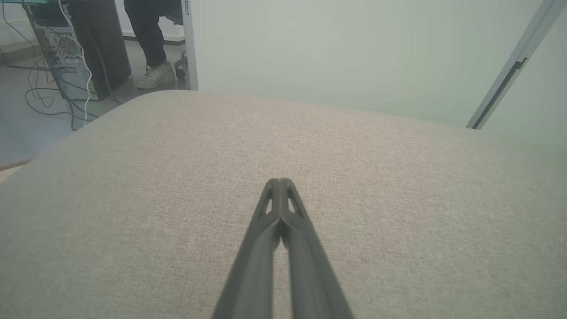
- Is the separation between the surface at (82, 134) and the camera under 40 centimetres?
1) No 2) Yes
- 2
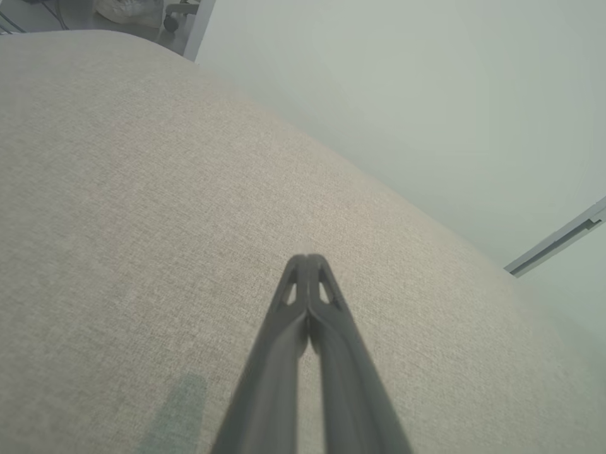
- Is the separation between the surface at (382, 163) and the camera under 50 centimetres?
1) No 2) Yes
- 1
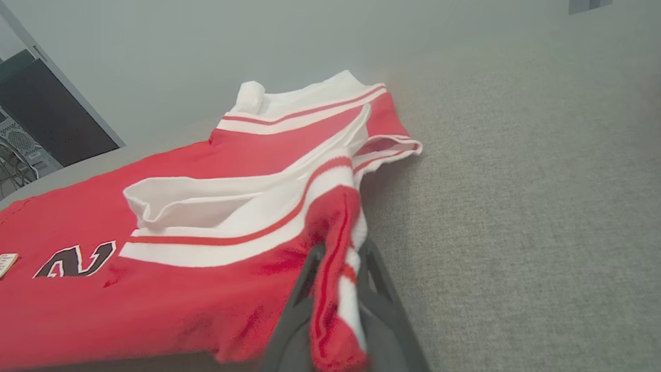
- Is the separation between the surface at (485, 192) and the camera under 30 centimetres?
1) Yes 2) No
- 1
